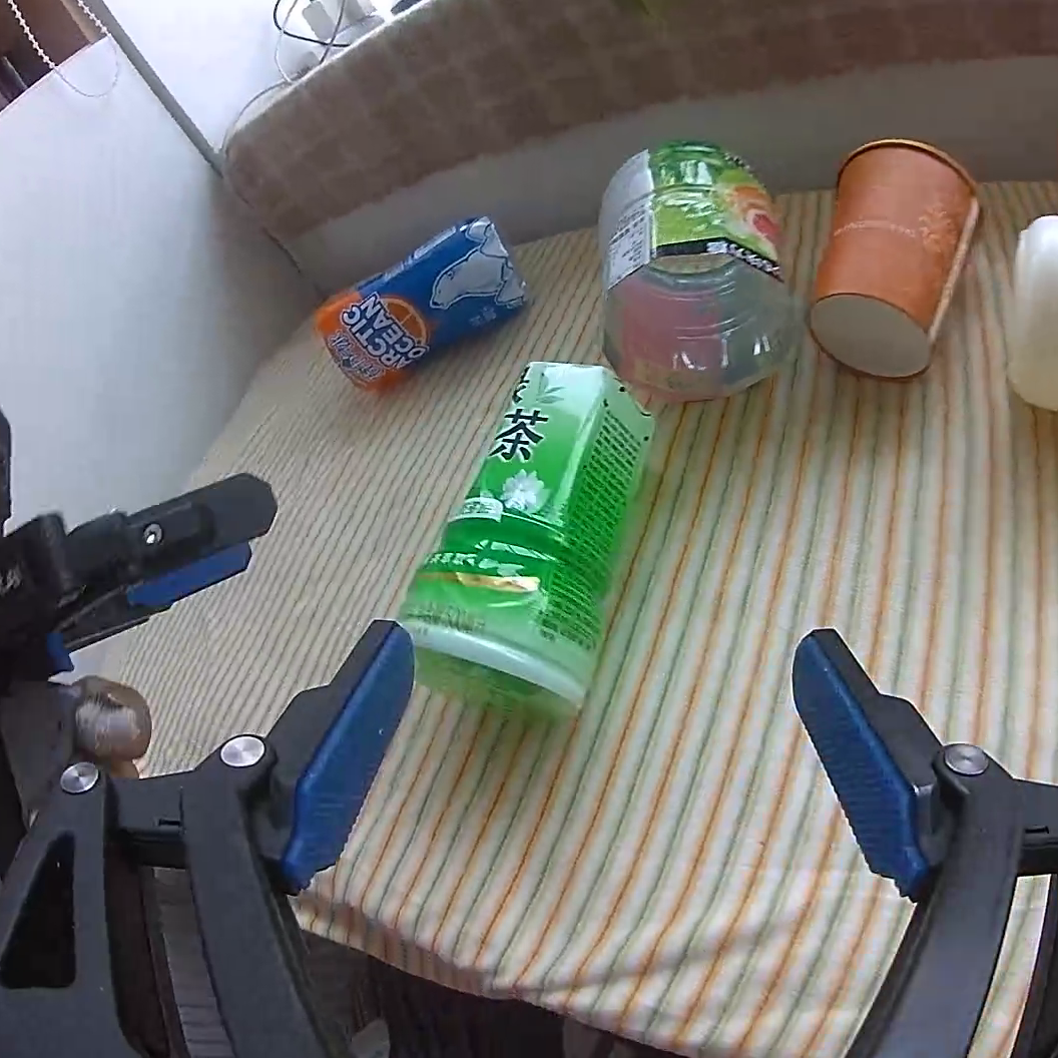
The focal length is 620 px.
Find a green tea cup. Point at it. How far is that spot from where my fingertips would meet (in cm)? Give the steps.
Where the fingertips would meet: at (600, 632), depth ≈ 12.9 cm
Green tea cup: at (537, 523), depth ≈ 19.1 cm
Ahead = object depth − fingertip depth = 19.1 − 12.9 = 6.2 cm
Right of the fingertips ≈ -1.9 cm
Down from the fingertips ≈ -1.8 cm
Distance = √(ahead² + right² + down²) = √(6.2² + (-1.9)² + (-1.8)²) = 6.7 cm
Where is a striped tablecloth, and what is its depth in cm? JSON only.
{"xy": [792, 620], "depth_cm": 19.3}
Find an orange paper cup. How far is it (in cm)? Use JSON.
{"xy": [893, 259], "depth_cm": 20.0}
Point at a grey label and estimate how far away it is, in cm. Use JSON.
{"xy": [629, 225], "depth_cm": 23.6}
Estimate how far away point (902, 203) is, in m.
0.206
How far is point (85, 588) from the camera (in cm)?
11.3
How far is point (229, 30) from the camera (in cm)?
46.7
